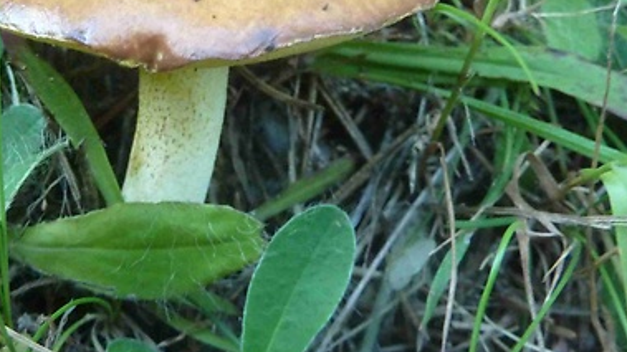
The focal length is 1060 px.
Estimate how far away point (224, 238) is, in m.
0.185
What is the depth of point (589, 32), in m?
0.224
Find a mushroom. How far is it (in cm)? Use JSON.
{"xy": [197, 17], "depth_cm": 16.8}
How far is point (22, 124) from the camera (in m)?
0.207
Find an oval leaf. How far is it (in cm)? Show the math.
Pixel: (143, 247)
Edges: (10, 250), (262, 243)
Apparent size = √((262 - 10)² + (250 - 243)²) = 252 px
Actual size ≈ 4.5 cm
Depth = focal length · actual size / apparent size = 1060 · 4.5 / 252 = 18.9 cm
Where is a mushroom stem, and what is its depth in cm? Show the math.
Pixel: (176, 134)
Edges: (154, 202), (196, 66)
Apparent size = √((196 - 154)² + (202 - 66)²) = 142 px
Actual size ≈ 2.7 cm
Depth = focal length · actual size / apparent size = 1060 · 2.7 / 142 = 20.2 cm
